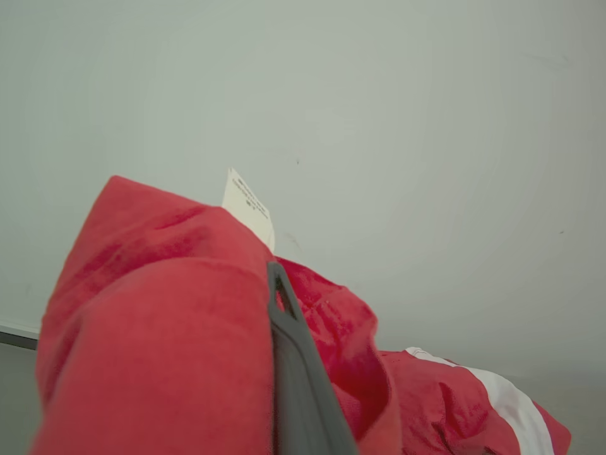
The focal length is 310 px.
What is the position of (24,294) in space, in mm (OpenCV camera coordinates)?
(-715, 168, 686)

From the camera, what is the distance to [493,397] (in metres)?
0.324

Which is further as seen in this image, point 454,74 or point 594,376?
point 594,376

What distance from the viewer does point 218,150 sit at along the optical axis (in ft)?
2.016

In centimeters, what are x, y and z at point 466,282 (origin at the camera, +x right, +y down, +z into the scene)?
(34.6, 12.0, 69.6)

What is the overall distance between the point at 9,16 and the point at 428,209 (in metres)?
0.906

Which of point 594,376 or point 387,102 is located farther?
point 594,376

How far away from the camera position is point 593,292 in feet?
2.302

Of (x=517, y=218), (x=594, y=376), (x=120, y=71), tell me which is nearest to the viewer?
(x=120, y=71)

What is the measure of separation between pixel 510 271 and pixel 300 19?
2.117 ft

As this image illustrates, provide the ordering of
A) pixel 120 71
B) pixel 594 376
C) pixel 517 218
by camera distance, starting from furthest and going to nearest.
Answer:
pixel 594 376 > pixel 517 218 > pixel 120 71

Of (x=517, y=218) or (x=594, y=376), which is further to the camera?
(x=594, y=376)

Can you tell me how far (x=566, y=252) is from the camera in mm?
677

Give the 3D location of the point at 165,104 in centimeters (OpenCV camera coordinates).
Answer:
(-27.0, -24.0, 58.9)

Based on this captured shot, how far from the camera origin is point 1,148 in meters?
0.593

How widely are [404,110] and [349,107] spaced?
0.100 m

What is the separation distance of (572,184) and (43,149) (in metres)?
1.071

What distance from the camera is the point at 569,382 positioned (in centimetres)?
77.2

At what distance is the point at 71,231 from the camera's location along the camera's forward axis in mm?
635

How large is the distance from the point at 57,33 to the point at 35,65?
0.262ft

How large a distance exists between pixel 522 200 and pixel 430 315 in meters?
0.294

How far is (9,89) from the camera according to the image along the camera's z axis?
566 millimetres

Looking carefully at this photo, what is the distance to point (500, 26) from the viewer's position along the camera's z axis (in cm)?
57.3
